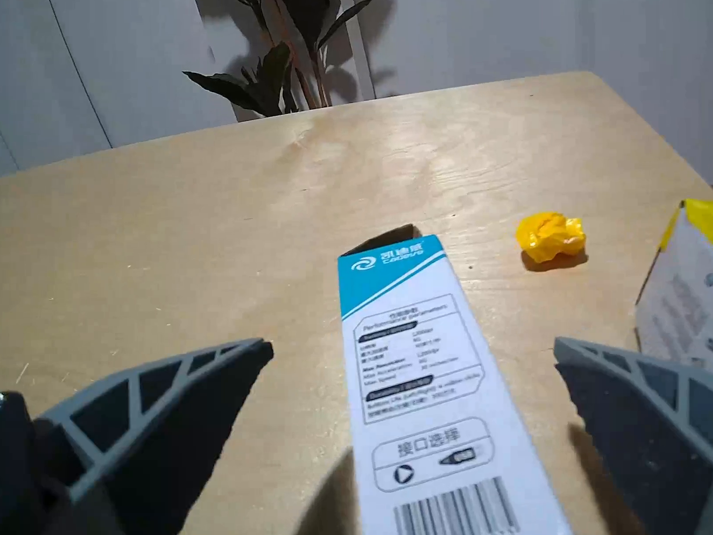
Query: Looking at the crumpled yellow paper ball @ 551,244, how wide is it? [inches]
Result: 1.3 inches.
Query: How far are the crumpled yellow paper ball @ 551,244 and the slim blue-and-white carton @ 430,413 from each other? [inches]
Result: 4.8 inches.
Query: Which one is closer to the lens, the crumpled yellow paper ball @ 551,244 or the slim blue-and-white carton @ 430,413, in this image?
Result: The slim blue-and-white carton.
